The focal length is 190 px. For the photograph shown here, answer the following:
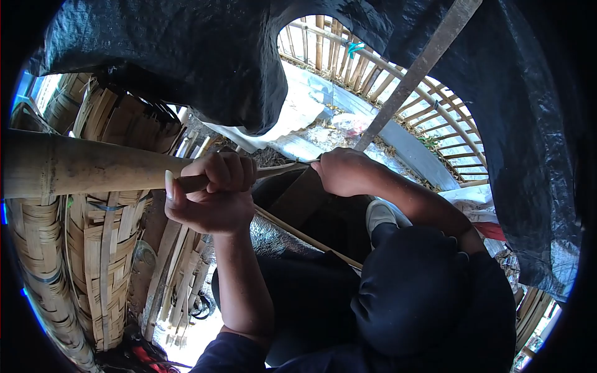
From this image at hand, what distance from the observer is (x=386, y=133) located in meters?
1.00

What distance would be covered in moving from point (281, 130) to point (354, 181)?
704 mm

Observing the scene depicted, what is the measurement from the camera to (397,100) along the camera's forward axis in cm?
54.4

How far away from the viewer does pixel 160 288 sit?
17.91 inches

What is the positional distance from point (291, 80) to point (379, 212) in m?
0.95

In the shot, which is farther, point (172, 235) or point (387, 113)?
point (387, 113)

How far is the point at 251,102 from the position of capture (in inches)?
20.69

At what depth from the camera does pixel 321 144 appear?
40.47 inches

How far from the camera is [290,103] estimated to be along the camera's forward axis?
1083 mm

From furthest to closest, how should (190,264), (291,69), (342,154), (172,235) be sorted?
(291,69), (172,235), (190,264), (342,154)

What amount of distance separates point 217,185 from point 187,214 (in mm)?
38

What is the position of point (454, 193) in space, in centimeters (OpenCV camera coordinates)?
(90.1, 7.1, 81.0)

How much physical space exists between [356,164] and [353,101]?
2.912 feet

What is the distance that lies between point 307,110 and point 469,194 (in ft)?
3.43

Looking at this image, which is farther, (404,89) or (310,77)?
(310,77)

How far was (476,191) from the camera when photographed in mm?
654

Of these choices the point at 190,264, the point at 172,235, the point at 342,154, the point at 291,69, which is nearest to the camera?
the point at 342,154

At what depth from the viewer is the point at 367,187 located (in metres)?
0.25

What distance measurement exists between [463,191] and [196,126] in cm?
170.5

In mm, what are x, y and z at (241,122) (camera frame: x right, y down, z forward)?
(-192, -207, 626)

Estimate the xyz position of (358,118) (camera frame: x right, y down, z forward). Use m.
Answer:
(0.340, -0.342, 0.963)

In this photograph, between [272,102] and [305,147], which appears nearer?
[272,102]

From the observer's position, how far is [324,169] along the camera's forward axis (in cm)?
31.4
